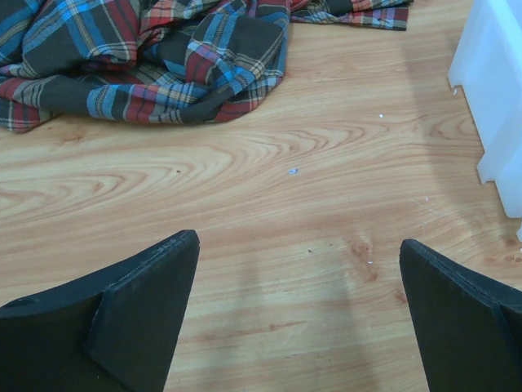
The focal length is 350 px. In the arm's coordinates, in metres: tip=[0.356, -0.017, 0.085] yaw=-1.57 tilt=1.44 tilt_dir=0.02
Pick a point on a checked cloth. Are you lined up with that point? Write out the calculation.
Checked cloth: pixel (128, 57)
Where the gripper would land if it went straight down: (312, 295)
Gap right in the picture ≈ -0.141 m
Gap up in the picture ≈ 0.171 m
Picture right, in the arm's axes = (cos(yaw), sin(yaw)) = (cos(-1.57), sin(-1.57)) = (0.001, -1.000)
Picture up, in the arm's axes = (-sin(yaw), cos(yaw)) = (1.000, 0.001)
Move = gap right × picture right + gap up × picture up = -0.141 × (0.001, -1.000) + 0.171 × (1.000, 0.001) = (0.171, 0.141) m
New position = tip + move = (0.356, -0.017) + (0.171, 0.141) = (0.527, 0.124) m
Distance to move = √(0.171² + 0.141²) = 0.222 m
Lined up (within 0.02 m)? 0.222 ≥ 0.02, so no
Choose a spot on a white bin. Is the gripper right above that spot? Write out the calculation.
White bin: pixel (519, 163)
Where the gripper would land if it went straight down: (312, 295)
Gap right in the picture ≈ 0.118 m
Gap up in the picture ≈ 0.058 m
Picture right, in the arm's axes = (cos(yaw), sin(yaw)) = (cos(-1.57), sin(-1.57)) = (0.001, -1.000)
Picture up, in the arm's axes = (-sin(yaw), cos(yaw)) = (1.000, 0.001)
Move = gap right × picture right + gap up × picture up = 0.118 × (0.001, -1.000) + 0.058 × (1.000, 0.001) = (0.058, -0.118) m
New position = tip + move = (0.356, -0.017) + (0.058, -0.118) = (0.414, -0.135) m
Distance to move = √(0.058² + (-0.118)²) = 0.131 m
Lined up (within 0.02 m)? 0.131 ≥ 0.02, so no
